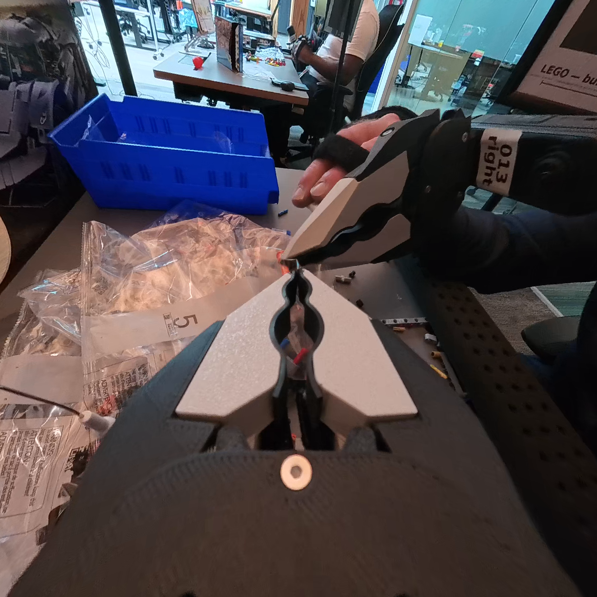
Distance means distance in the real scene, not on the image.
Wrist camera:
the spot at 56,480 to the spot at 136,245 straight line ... 206mm
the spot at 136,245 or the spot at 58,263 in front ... the spot at 136,245
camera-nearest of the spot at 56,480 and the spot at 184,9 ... the spot at 56,480
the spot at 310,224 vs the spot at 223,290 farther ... the spot at 223,290
